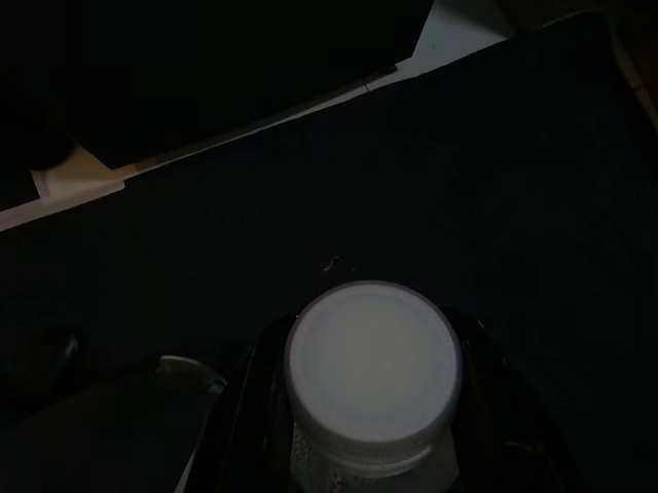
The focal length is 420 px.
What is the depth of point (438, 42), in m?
0.736
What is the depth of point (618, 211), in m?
0.689
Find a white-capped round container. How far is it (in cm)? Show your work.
Position in the image: (373, 356)
Edge pixels: (286, 379), (461, 379)
Size in the image = 461 - 286 = 175 px
True size ≈ 3.1 cm
Distance from the camera = focal length × true size / size in the image = 420 × 3.1 / 175 = 7.4 cm
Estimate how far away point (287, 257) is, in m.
0.657
